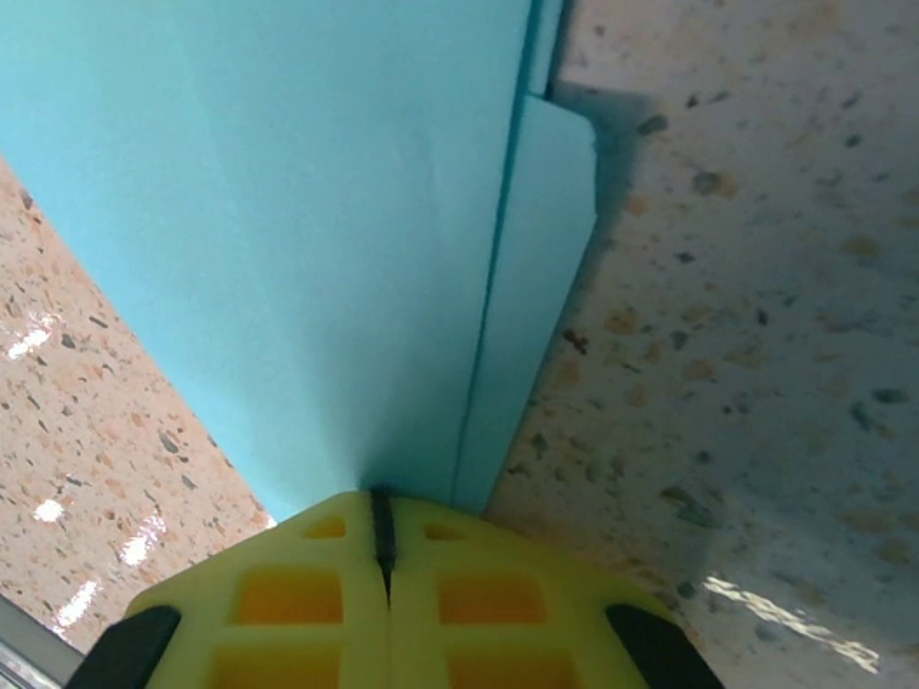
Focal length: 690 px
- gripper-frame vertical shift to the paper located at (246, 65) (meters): up 0.061
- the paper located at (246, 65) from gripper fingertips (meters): 0.063
